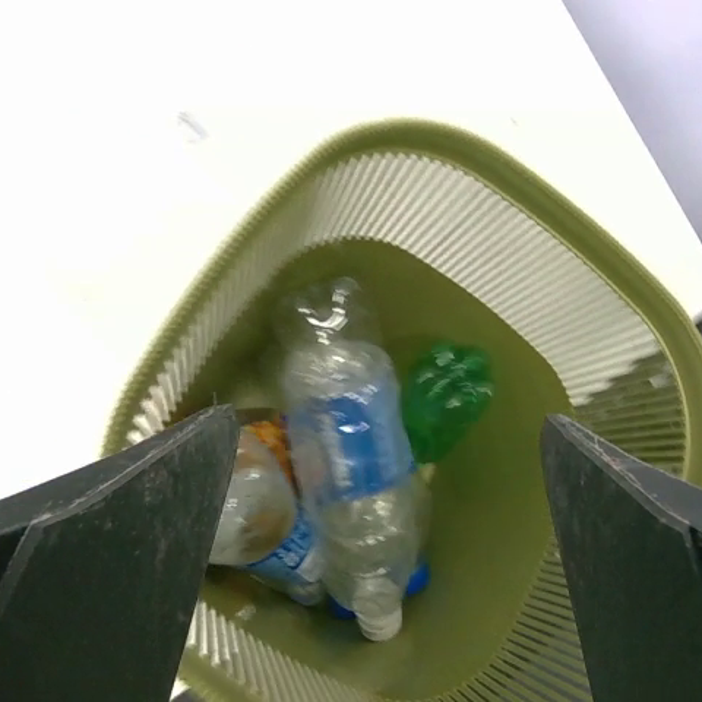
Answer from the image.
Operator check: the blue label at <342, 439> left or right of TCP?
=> Easy: left.
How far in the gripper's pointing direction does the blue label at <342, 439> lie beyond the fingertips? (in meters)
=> The blue label at <342, 439>: 0.109 meters.
